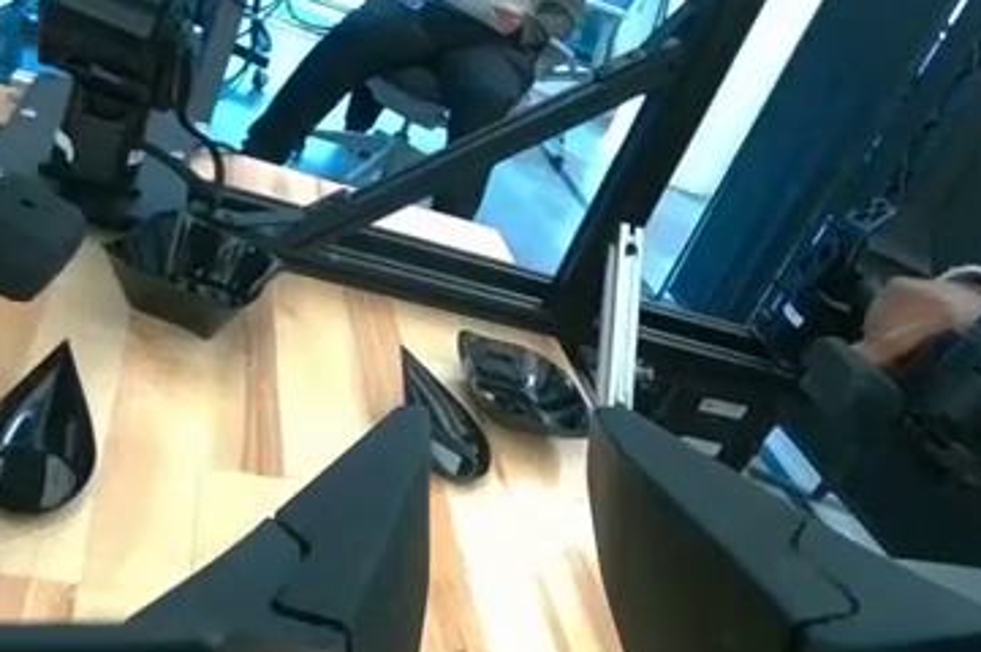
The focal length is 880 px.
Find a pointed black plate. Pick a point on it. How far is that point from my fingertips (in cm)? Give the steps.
Where the fingertips would meet: at (516, 452), depth ≈ 11.0 cm
Pointed black plate: at (33, 441), depth ≈ 37.0 cm
Forward = object depth - fingertip depth = 37.0 - 11.0 = 26.0 cm
Right of the fingertips ≈ -17.9 cm
Down from the fingertips ≈ 4.1 cm
Total distance = √(forward² + right² + down²) = √(26.0² + (-17.9)² + 4.1²) = 31.8 cm
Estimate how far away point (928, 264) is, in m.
0.69
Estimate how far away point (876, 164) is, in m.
2.57
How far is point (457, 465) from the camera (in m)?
0.49
